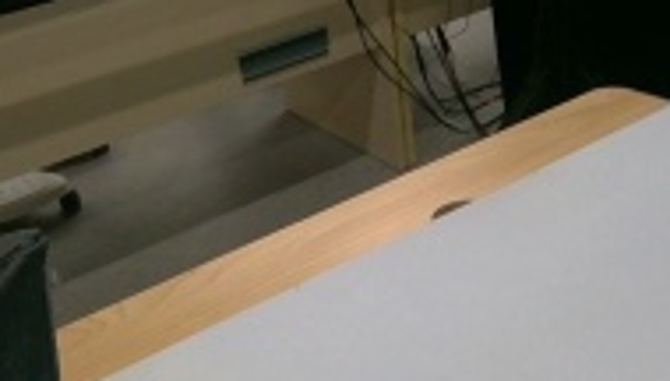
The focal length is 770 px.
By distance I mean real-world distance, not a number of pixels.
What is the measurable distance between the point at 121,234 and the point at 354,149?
25.01 inches

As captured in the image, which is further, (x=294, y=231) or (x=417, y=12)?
(x=417, y=12)

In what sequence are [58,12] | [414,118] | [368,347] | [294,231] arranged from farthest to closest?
[414,118] → [58,12] → [294,231] → [368,347]

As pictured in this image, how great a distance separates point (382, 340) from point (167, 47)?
45.55 inches

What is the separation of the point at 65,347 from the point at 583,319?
31.6 cm

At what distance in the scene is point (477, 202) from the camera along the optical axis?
0.53 m

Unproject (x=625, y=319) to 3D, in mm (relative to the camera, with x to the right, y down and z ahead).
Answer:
(154, 68, 405)

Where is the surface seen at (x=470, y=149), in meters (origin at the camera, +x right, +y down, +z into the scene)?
(0.111, -0.033, 0.633)

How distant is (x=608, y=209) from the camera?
0.50 metres

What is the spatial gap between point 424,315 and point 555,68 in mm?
1212

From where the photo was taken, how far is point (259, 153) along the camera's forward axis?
209.8 centimetres

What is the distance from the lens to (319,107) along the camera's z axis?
2.15 metres

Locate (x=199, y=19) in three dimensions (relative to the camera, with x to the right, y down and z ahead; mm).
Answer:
(-261, -328, 1477)

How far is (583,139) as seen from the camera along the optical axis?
0.62 meters

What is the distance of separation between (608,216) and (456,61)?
1.78 metres

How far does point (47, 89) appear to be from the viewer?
137.2cm

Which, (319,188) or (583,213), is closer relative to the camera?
(583,213)

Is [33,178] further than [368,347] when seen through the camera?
Yes

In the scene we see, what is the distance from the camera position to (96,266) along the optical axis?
171.3cm

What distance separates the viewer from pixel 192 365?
0.42m

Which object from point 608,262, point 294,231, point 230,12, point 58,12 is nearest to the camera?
point 608,262

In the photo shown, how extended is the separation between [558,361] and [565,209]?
0.473 ft

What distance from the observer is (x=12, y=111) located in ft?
4.44
